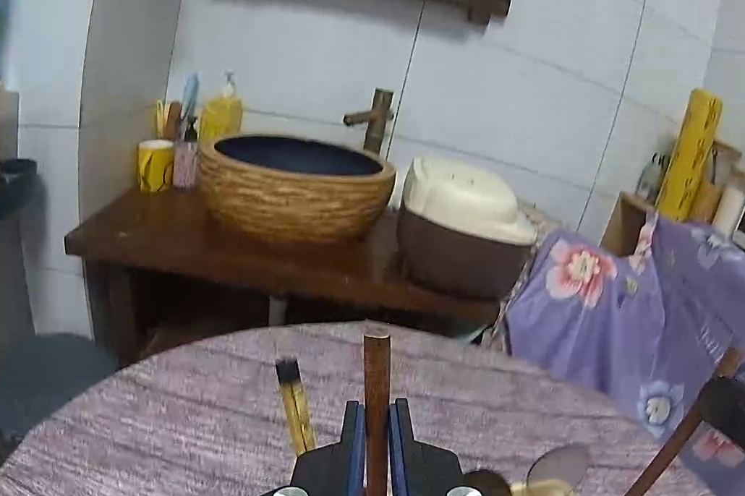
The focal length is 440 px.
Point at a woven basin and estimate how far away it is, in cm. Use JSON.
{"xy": [281, 188], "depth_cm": 66.6}
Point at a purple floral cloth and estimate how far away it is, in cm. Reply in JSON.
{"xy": [639, 328], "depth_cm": 78.9}
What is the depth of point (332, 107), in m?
1.005
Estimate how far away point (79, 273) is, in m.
0.744
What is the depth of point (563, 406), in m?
0.518
